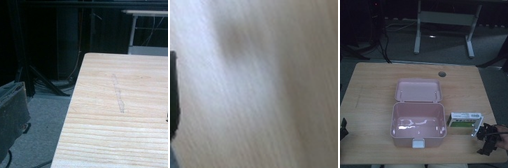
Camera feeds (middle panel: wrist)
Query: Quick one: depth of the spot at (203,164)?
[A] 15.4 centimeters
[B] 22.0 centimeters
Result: A
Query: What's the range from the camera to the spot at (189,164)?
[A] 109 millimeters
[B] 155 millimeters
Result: B
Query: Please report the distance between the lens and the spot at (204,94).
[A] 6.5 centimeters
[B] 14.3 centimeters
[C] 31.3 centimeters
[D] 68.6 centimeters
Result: B
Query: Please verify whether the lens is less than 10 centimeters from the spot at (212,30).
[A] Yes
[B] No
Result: B
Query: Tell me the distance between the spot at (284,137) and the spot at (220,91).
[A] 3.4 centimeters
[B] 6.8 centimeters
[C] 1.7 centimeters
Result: A
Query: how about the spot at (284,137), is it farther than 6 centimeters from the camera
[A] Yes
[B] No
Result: A
